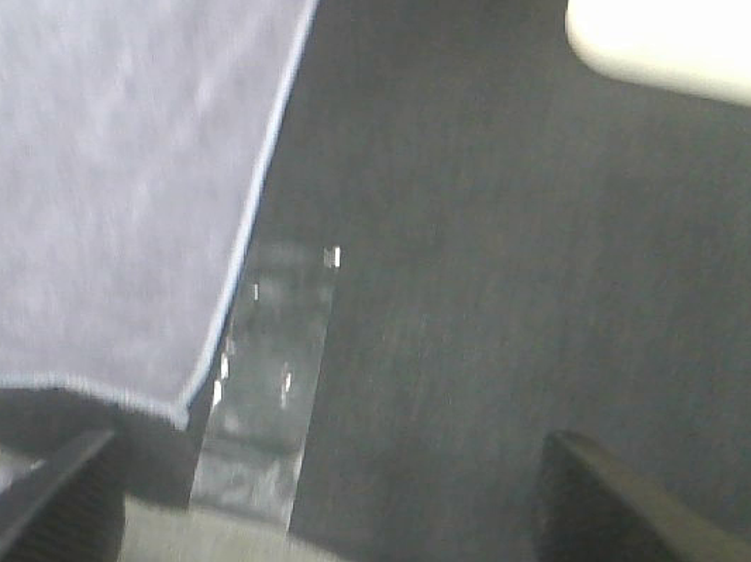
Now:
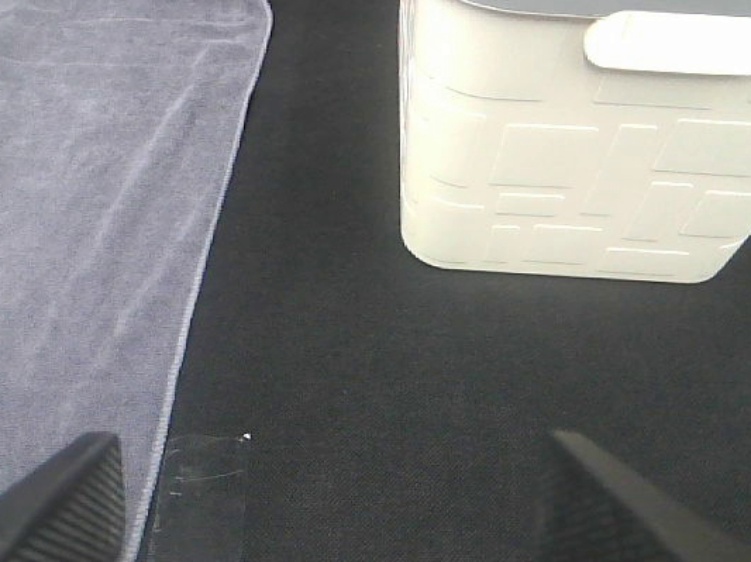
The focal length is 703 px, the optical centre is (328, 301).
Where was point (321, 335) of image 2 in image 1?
[442, 140]
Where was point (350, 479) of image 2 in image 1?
[447, 324]
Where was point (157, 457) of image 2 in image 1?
[234, 270]
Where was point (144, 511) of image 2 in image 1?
[219, 326]
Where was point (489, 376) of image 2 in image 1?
[643, 221]
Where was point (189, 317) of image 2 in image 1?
[284, 97]
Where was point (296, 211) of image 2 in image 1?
out of view
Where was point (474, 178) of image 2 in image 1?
out of view
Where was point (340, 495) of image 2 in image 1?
[433, 340]
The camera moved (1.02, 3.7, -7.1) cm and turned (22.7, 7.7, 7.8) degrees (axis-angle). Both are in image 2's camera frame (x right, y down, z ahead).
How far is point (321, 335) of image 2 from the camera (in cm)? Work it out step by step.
Same point in image 1: (442, 140)
Lens distortion: small
Corrected for the turn = (442, 140) rotated by (-22.7, -7.7, -7.8) degrees = (341, 415)
Parallax in y = 415 - 335 = 80 px
Pixels from centre = 415 - 301 = 114 px
Depth = (focal length * move down - pixels from centre * move ahead) / parallax = (703 * 3.7 - 114 * (-7.1)) / 80 = (2601.1 - (-809.4)) / 80 = 3410.5 / 80 = 42.6 cm
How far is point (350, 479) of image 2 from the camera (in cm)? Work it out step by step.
Same point in image 1: (447, 324)
Lens distortion: small
Corrected for the turn = (447, 324) rotated by (-22.7, -7.7, -7.8) degrees = (379, 607)
Parallax in y = 607 - 479 = 128 px
Pixels from centre = 607 - 301 = 306 px
Depth = (focal length * move down - pixels from centre * move ahead) / parallax = (703 * 3.7 - 306 * (-7.1)) / 128 = (2601.1 - (-2172.6)) / 128 = 4773.7 / 128 = 37.3 cm
